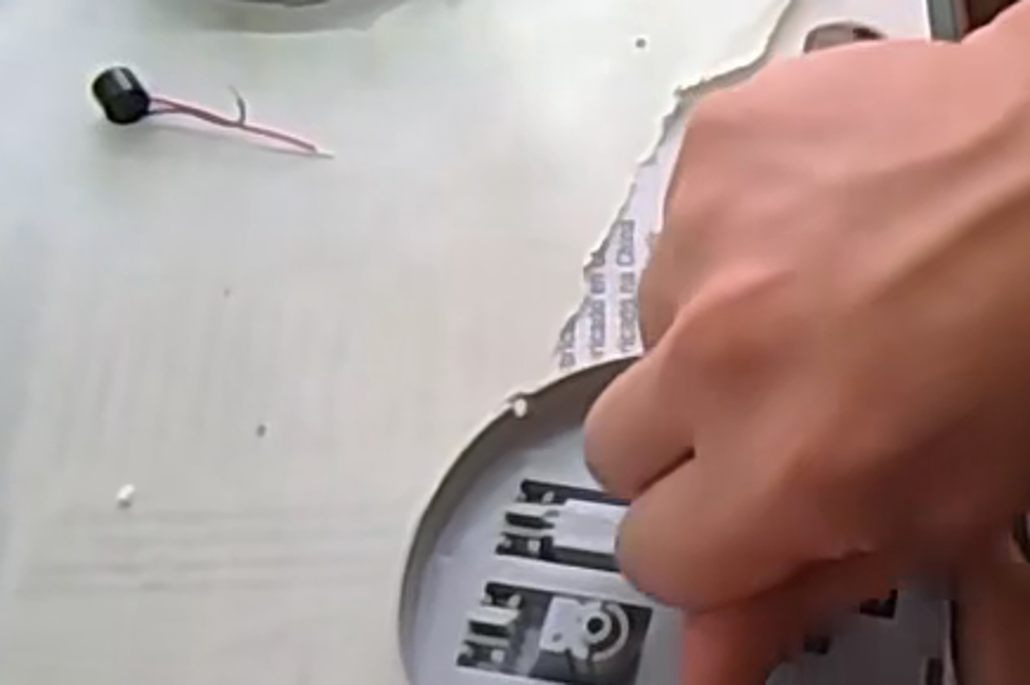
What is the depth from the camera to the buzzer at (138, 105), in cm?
35.0
